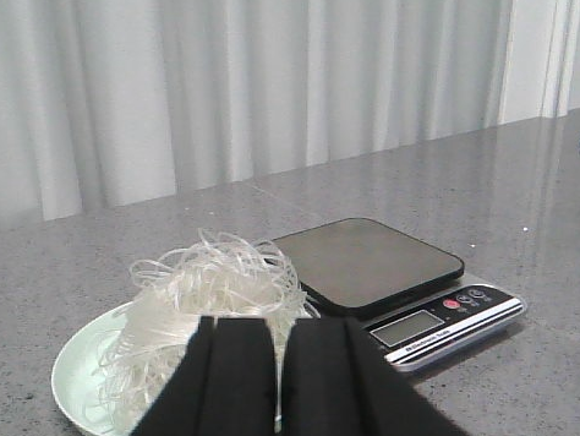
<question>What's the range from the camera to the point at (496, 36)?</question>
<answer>about 42.9 in</answer>
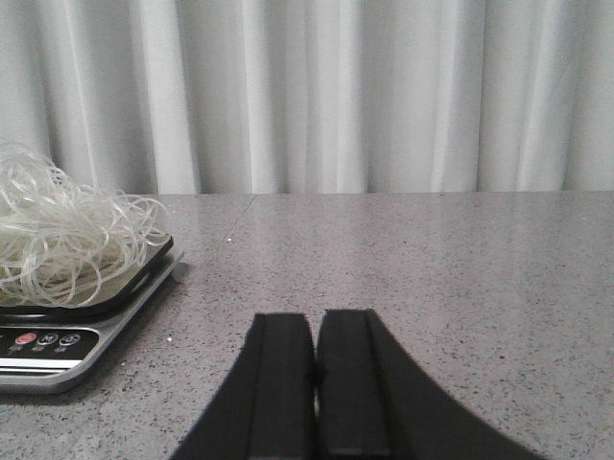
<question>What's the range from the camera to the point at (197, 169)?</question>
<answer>about 28.8 in</answer>
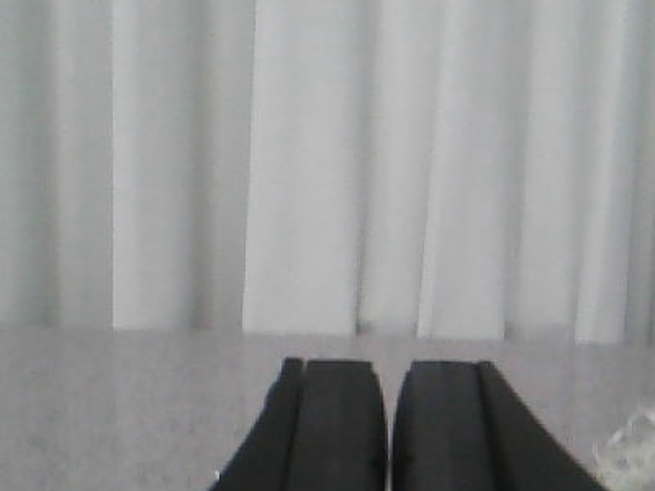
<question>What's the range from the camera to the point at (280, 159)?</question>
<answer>about 28.1 in</answer>
